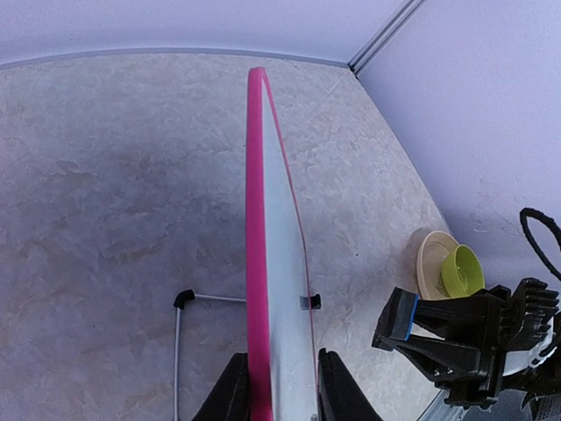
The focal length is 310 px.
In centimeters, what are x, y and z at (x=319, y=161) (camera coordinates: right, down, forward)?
(6.3, -8.1, 50.7)

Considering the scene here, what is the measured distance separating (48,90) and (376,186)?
56.2 cm

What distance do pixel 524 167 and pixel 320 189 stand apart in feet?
1.55

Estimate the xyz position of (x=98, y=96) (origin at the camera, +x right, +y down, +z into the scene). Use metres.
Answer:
(-0.251, -0.156, 0.354)

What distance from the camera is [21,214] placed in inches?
9.79

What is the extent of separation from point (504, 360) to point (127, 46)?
2.104 ft

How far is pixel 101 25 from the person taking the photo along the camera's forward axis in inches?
14.63

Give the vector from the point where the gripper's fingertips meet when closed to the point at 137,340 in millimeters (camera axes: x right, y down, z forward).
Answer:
(-142, 76, 168)

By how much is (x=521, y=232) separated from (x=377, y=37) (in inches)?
23.64

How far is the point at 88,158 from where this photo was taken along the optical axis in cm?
31.5

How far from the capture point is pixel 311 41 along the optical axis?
64.1 centimetres

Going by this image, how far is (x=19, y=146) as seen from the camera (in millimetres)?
272

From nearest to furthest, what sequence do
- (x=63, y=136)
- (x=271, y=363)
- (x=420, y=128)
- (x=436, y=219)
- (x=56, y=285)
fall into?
(x=271, y=363)
(x=56, y=285)
(x=63, y=136)
(x=436, y=219)
(x=420, y=128)

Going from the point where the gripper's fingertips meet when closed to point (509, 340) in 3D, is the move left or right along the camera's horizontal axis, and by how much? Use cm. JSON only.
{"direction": "right", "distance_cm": 15.1}

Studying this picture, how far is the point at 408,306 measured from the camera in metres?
0.20

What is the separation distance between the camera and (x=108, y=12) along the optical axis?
1.171 ft

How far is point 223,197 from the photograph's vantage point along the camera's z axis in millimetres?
387

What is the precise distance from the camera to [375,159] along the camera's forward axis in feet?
1.96

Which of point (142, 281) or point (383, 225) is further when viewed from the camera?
point (383, 225)

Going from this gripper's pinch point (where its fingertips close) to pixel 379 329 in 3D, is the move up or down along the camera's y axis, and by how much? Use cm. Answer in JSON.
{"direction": "down", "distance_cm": 4.1}

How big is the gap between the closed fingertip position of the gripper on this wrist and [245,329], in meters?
0.25

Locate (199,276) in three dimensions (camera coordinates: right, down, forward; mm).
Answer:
(-89, 72, 326)

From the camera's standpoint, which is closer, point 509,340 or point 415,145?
point 509,340

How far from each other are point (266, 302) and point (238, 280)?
0.881 ft

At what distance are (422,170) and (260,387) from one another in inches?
30.16

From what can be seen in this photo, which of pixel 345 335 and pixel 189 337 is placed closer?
pixel 189 337

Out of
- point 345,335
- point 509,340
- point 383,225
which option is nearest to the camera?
point 509,340
